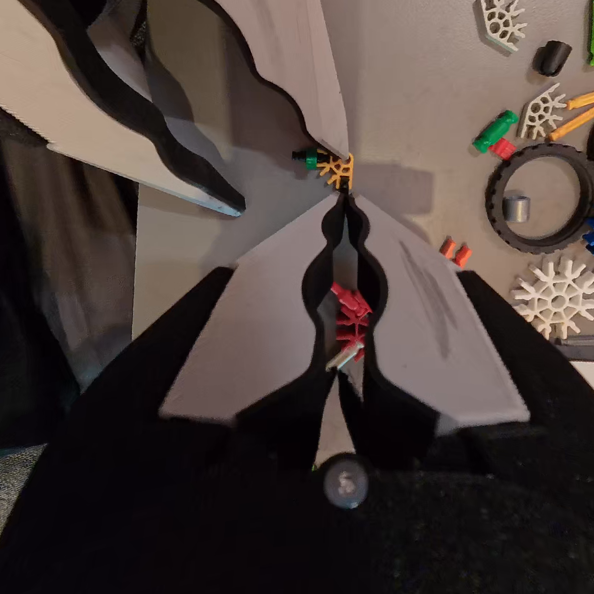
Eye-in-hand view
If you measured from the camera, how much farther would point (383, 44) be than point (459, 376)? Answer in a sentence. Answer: Point (383, 44) is more remote from the camera than point (459, 376) by 5.5 centimetres.
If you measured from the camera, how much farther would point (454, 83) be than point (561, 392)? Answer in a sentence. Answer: Point (454, 83) is more remote from the camera than point (561, 392) by 6.2 centimetres.
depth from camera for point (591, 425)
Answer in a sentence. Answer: From the lens, point (591, 425) is about 6.1 centimetres away.
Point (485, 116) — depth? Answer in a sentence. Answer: The camera is separated from point (485, 116) by 13.1 centimetres.
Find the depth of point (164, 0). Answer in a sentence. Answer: The distance between the lens and point (164, 0) is 12.8 centimetres.
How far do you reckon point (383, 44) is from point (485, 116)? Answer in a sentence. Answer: In the real scene, point (383, 44) and point (485, 116) are separated by 4.8 centimetres, point to point.
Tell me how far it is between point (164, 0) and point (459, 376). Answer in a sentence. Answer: The actual distance between point (164, 0) and point (459, 376) is close to 15.3 centimetres.
